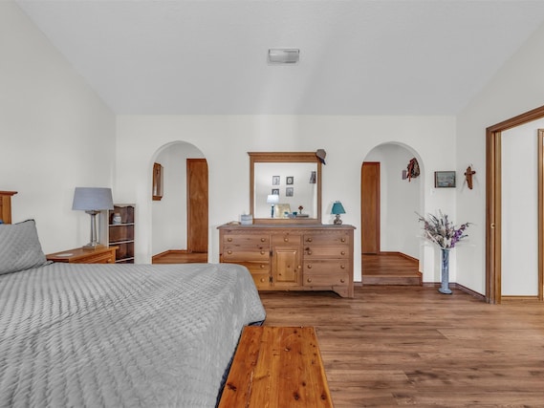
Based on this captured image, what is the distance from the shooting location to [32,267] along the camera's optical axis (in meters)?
1.90

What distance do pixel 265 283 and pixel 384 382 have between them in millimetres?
1752

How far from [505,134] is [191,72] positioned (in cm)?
376

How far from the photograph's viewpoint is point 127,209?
12.6 feet

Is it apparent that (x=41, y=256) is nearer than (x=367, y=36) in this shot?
Yes

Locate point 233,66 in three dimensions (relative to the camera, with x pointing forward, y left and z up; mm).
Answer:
(3057, 429, 1572)

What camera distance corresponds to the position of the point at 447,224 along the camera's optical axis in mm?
3485

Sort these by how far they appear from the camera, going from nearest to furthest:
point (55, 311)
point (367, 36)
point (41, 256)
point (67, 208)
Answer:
point (55, 311) < point (41, 256) < point (367, 36) < point (67, 208)

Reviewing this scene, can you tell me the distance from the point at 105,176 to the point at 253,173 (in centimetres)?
202

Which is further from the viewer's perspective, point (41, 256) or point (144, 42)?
point (144, 42)

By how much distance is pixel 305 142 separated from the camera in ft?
12.4

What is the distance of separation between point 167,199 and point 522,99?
5773 mm

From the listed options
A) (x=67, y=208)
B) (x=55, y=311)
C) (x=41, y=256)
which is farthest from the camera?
(x=67, y=208)

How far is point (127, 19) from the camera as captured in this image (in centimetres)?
262

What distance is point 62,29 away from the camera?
2744mm

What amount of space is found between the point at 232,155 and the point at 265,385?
3.17 meters

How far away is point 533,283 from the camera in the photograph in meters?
3.01

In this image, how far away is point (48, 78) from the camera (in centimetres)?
286

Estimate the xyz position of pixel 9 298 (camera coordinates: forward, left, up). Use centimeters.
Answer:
(130, 123, -44)

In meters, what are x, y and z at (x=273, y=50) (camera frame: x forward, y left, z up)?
(2.82, -0.03, 1.63)

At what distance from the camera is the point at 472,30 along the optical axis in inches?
100

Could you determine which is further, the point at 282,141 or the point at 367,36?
the point at 282,141

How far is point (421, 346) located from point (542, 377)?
0.73 m
